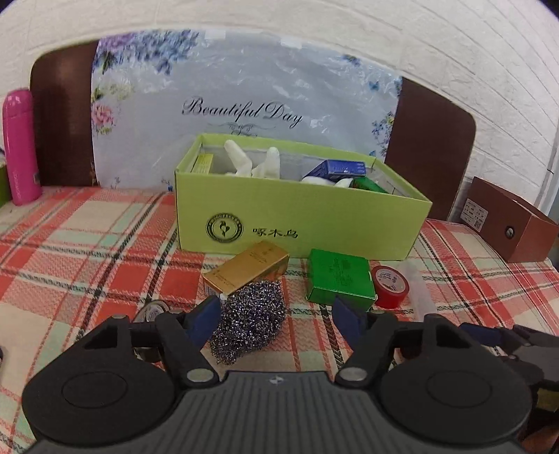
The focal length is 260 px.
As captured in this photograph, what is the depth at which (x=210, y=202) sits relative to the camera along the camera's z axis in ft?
0.75

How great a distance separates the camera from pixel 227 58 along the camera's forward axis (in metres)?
0.29

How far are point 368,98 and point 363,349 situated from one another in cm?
38.0

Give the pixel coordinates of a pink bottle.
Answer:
[19,147]

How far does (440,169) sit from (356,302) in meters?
0.36

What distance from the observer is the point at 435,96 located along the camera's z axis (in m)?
0.34

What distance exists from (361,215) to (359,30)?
12.03 inches

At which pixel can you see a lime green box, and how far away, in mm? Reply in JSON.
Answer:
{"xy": [300, 224], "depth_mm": 253}

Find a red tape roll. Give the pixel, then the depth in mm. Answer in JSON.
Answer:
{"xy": [390, 285], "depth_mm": 240}

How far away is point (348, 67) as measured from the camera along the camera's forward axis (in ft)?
1.02

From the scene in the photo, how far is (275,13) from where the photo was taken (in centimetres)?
27.5

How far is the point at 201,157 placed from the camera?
30.9 centimetres

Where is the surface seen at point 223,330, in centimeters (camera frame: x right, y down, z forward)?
(-3.2, 5.9, 15.2)

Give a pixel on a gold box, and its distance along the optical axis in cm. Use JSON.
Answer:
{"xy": [248, 267], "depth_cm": 21.9}

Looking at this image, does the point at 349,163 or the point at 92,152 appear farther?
the point at 92,152

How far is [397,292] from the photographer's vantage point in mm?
232

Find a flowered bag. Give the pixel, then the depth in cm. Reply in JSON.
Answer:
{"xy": [245, 98], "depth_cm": 32.4}

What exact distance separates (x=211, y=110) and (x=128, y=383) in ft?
1.16

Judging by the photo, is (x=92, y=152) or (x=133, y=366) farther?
(x=92, y=152)

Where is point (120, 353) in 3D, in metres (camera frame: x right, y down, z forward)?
(-0.046, 0.035, 0.062)

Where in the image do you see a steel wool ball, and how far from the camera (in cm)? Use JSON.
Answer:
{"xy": [250, 316], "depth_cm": 16.1}

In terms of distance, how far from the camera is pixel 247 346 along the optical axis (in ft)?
0.51

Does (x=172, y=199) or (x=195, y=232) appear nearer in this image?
(x=195, y=232)
